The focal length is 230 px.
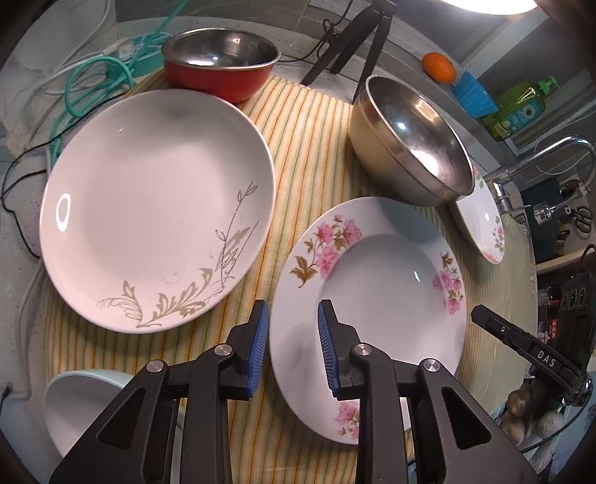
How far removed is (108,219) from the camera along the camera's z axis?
0.126 metres

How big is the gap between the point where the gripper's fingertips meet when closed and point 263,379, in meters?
0.060

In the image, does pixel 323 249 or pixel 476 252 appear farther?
pixel 476 252

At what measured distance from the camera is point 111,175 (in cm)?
13.0

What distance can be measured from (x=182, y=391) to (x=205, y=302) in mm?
59

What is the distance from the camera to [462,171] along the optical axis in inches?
7.46

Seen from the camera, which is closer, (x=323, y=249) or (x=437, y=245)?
(x=323, y=249)

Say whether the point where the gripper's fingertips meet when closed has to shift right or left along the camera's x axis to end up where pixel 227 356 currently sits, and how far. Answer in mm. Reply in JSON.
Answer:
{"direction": "left", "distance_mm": 24}

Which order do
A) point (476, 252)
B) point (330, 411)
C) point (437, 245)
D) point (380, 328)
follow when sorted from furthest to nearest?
point (476, 252), point (437, 245), point (380, 328), point (330, 411)

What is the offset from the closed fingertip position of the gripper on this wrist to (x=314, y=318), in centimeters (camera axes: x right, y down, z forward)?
(1.4, 1.1, 1.0)

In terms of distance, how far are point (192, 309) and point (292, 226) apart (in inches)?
3.66

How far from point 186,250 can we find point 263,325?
0.077m

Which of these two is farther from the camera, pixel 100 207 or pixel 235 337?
pixel 100 207

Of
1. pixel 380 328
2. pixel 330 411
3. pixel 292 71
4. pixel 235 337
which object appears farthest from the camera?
pixel 292 71

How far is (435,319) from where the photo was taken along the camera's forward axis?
18.2 centimetres

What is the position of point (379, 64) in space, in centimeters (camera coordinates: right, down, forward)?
(15.2, -32.6, 29.0)

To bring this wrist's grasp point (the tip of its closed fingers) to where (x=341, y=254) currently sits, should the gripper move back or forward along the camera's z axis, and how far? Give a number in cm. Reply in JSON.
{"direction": "forward", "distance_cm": 2.7}

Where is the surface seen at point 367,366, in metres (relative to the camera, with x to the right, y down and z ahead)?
(0.026, 0.042, 0.069)

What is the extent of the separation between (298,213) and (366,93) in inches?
4.52

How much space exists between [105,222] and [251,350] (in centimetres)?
14.1

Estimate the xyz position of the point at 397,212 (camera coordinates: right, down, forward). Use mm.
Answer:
(89, -30, 183)

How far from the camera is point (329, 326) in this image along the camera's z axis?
0.096 m

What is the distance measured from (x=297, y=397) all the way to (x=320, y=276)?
3.14 inches

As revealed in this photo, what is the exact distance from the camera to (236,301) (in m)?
0.147

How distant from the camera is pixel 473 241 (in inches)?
8.17

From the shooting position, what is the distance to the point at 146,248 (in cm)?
13.3

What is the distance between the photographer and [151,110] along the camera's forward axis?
13.5cm
